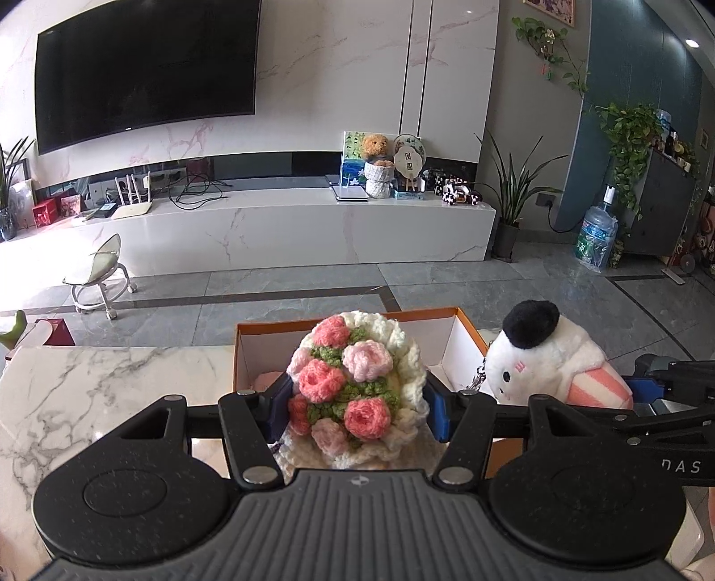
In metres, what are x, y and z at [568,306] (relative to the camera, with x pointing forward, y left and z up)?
(1.450, -1.058, -0.042)

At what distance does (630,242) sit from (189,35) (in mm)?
3005

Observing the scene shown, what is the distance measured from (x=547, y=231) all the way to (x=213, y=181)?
2153 millimetres

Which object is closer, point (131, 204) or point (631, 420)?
point (631, 420)

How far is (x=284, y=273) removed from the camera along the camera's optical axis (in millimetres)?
1480

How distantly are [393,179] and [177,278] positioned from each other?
110.7 cm

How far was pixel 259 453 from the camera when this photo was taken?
0.068m

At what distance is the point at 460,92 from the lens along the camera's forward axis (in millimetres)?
1425

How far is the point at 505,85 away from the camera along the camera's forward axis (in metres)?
1.449

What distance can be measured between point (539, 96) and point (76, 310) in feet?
8.830

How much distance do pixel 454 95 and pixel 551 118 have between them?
72.3cm

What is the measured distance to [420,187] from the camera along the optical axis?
1565 millimetres

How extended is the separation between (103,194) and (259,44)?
41.63 inches

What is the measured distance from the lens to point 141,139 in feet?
3.994

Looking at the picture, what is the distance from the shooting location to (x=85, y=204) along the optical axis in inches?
50.13

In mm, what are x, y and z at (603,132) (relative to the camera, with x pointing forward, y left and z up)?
(1635, -1706, 1156)

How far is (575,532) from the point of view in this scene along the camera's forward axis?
37mm

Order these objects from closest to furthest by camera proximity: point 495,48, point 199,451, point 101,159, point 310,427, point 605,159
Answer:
point 310,427, point 199,451, point 101,159, point 495,48, point 605,159

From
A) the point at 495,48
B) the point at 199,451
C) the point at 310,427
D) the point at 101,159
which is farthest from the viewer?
the point at 495,48

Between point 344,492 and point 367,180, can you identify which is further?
point 367,180

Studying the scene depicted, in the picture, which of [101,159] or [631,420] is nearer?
[631,420]

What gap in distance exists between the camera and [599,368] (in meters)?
0.153

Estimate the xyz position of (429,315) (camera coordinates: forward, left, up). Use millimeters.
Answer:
(437, -94, -22)
